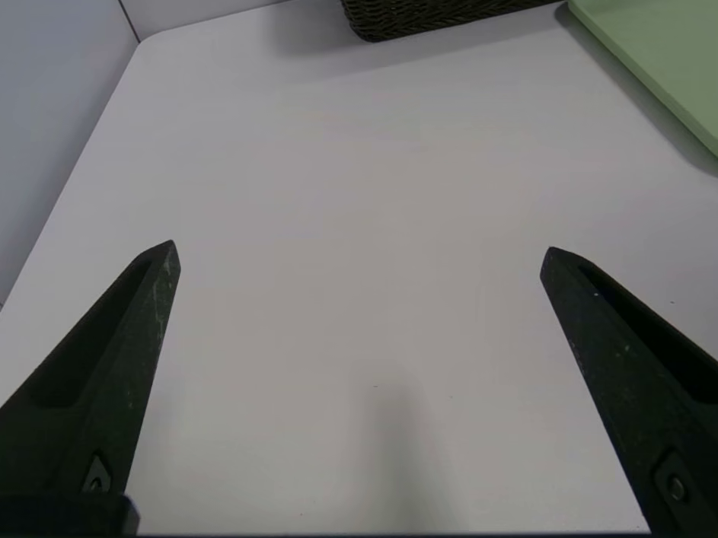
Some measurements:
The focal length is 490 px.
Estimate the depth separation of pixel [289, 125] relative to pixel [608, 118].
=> 5.7 centimetres
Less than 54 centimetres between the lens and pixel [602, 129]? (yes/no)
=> Yes
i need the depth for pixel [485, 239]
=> 26.9 centimetres
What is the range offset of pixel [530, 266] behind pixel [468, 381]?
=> 3.7 centimetres
